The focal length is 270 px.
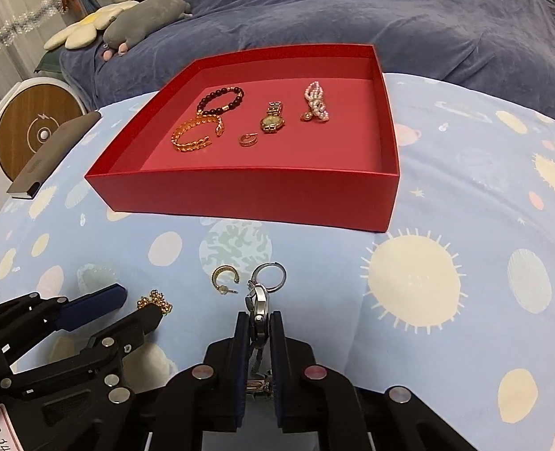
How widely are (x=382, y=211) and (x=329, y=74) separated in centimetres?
23.9

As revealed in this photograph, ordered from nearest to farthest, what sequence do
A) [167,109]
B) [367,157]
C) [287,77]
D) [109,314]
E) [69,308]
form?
1. [69,308]
2. [109,314]
3. [367,157]
4. [167,109]
5. [287,77]

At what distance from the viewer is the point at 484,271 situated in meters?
0.138

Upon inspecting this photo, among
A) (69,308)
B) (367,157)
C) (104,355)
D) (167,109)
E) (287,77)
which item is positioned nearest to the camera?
(104,355)

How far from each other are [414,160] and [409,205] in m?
0.049

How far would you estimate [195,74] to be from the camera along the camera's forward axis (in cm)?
32.8

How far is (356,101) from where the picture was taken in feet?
0.875

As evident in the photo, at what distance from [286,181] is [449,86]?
0.297 metres

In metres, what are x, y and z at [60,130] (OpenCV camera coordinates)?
(-0.444, -0.212, 0.412)

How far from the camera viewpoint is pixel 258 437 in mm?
107

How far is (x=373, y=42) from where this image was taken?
57.9cm

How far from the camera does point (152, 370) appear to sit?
136mm

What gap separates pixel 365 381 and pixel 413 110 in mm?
254

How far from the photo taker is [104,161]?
0.210 meters

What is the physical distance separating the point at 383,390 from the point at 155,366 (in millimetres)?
130

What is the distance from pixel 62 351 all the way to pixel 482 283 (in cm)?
30.5

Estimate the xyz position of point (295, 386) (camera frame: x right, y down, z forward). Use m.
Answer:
(0.006, 0.048, 0.072)

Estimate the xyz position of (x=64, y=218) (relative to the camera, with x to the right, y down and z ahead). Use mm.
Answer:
(-245, -14, 247)

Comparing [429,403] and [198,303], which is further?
[198,303]

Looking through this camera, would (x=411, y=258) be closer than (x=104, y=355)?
No

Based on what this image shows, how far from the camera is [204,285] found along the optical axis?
0.548ft

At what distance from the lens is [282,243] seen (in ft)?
0.578

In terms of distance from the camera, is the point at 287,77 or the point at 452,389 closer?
the point at 452,389
